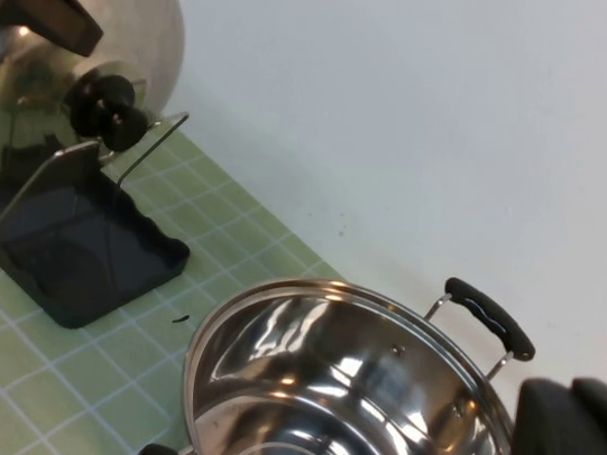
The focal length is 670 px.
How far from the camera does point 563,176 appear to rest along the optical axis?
21.46 inches

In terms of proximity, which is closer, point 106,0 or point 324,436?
point 106,0

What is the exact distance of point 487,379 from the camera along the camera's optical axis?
489 mm

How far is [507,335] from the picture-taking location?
1.629 ft

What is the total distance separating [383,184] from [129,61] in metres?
0.28

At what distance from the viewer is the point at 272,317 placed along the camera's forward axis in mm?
497

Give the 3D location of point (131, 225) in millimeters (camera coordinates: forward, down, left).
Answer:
(662, -2, 169)

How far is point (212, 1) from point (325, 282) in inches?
14.23

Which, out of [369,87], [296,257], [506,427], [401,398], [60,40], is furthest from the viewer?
[296,257]

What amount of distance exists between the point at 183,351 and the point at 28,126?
0.23 metres

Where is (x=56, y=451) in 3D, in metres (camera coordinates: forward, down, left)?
(0.466, 0.156, 0.172)

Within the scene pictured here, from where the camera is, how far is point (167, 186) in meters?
0.74

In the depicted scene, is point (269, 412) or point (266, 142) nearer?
point (269, 412)

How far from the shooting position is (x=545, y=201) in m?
0.56

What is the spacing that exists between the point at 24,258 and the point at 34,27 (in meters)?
0.24

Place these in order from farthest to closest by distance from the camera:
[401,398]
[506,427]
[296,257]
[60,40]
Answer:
[296,257], [401,398], [506,427], [60,40]

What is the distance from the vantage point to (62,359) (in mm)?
524

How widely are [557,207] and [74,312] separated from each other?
40.2 centimetres

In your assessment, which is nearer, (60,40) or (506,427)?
(60,40)

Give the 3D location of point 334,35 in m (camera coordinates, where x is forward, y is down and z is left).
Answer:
(0.631, -0.177, -0.029)

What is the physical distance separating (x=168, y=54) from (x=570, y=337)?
41.0 cm

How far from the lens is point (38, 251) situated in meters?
0.59

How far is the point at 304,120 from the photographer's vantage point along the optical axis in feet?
2.27
